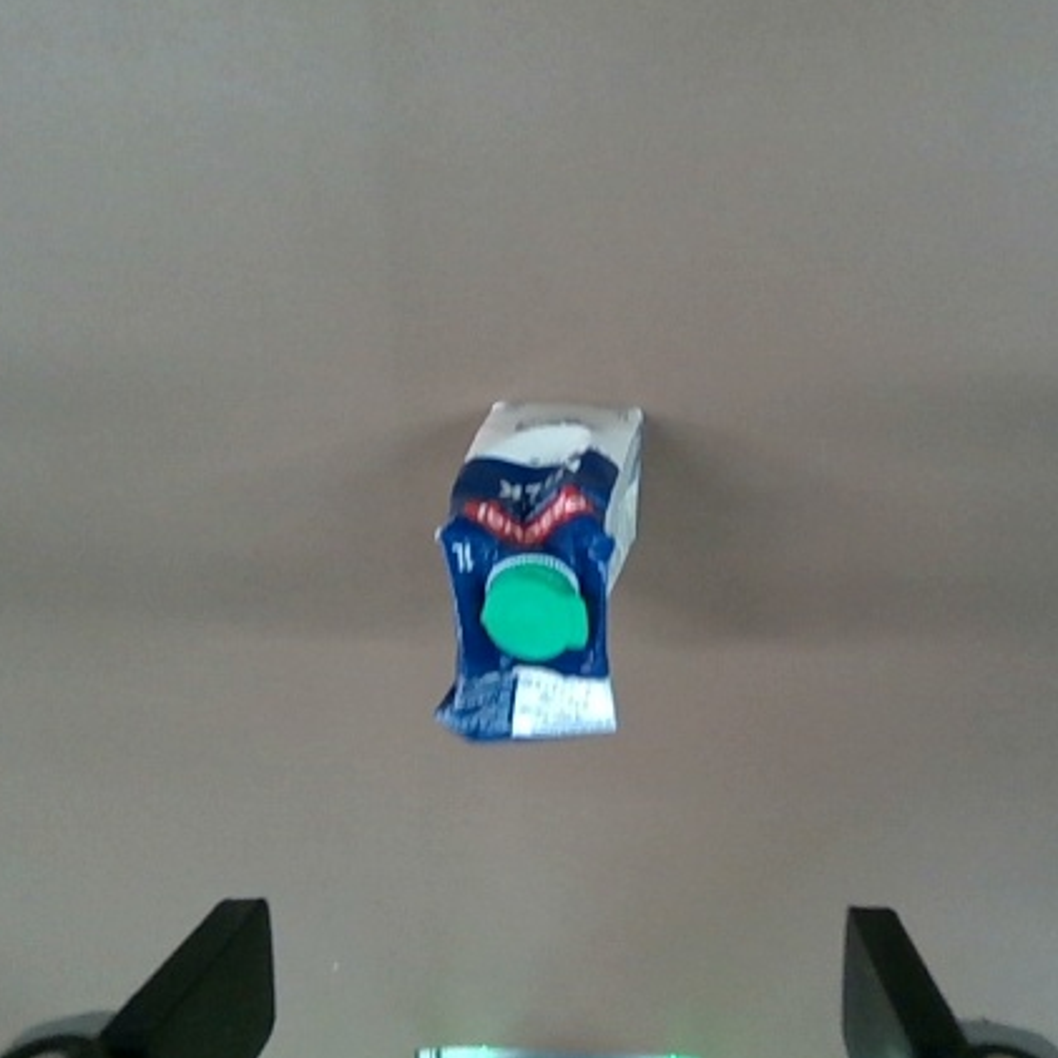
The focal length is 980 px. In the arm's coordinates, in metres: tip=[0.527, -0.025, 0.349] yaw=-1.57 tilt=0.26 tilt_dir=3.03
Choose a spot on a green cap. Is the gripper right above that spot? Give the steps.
Green cap: pixel (534, 616)
Spot straight below the gripper: (608, 570)
Error right in the picture ≈ -0.024 m
Error up in the picture ≈ -0.011 m
Picture right, in the arm's axes = (cos(yaw), sin(yaw)) = (cos(-1.57), sin(-1.57)) = (0.001, -1.000)
Picture up, in the arm's axes = (-sin(yaw), cos(yaw)) = (1.000, 0.001)
Move = error right × picture right + error up × picture up = -0.024 × (0.001, -1.000) + (-0.011) × (1.000, 0.001) = (-0.011, 0.024) m
New position = tip + move = (0.527, -0.025) + (-0.011, 0.024) = (0.516, -0.001) m
Length of the move = √((-0.011)² + 0.024²) = 0.026 m
Lined up (within 0.02 m)? 0.026 ≥ 0.02, so no
